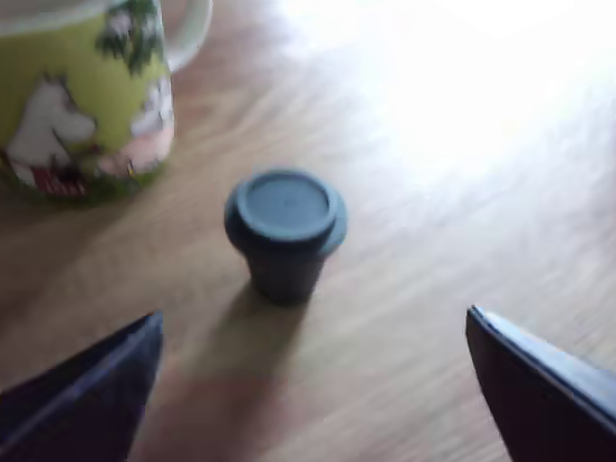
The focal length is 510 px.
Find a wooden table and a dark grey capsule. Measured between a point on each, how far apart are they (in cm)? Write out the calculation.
Wooden table: at (467, 164), depth ≈ 21.8 cm
Dark grey capsule: at (285, 231), depth ≈ 13.8 cm
Gap across the image ≈ 8.1 cm
Depth gap = 21.8 - 13.8 = 8.0 cm
Straight-line distance = sqrt(gap across the image^2 + depth gap^2) = sqrt(8.1^2 + 8.0^2) = 11.4 cm
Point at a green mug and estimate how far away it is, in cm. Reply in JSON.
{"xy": [54, 86], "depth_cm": 15.1}
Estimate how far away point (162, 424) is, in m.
0.145
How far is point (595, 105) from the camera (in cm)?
24.6
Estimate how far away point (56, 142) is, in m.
0.168
